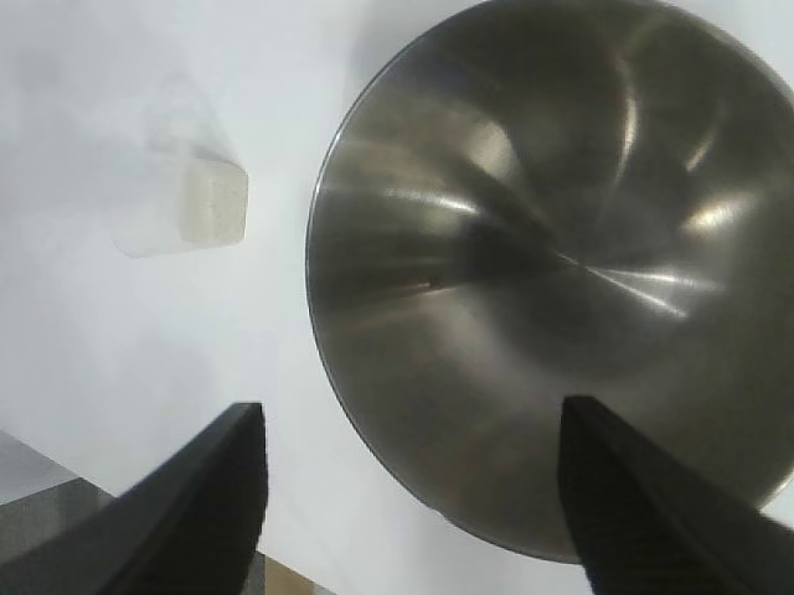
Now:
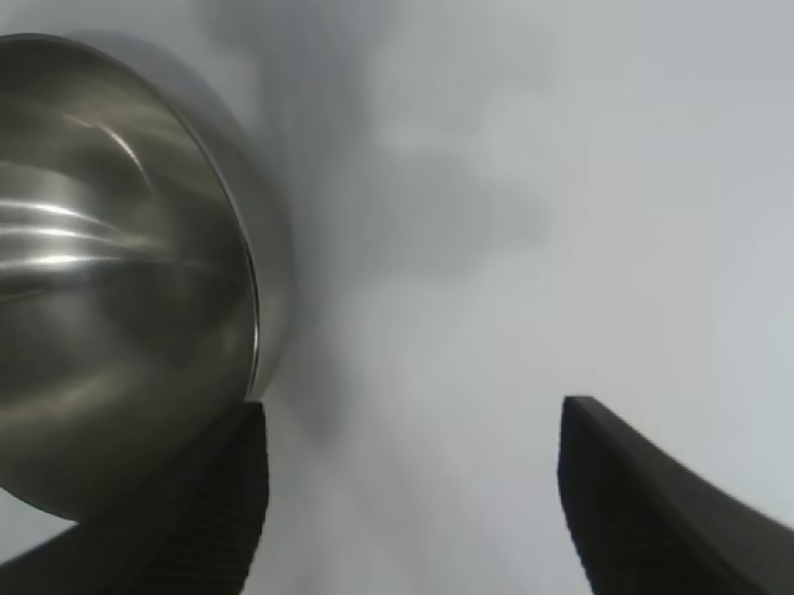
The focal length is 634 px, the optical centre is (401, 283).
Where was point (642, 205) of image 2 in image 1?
out of view
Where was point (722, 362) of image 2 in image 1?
out of view
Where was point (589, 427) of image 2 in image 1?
on the gripper
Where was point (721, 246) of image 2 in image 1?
out of view
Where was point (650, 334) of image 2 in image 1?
out of view
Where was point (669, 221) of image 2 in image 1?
out of view
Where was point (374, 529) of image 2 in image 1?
hidden
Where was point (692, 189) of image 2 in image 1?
out of view
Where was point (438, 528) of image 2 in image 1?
out of view
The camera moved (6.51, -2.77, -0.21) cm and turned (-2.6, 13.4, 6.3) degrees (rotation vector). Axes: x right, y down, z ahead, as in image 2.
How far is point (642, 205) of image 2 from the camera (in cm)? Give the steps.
Same point in image 1: out of view, so can't triangulate
Estimated depth ≈ 25.7 cm
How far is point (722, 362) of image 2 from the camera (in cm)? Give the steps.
Same point in image 1: out of view, so can't triangulate
Estimated depth ≈ 25.4 cm
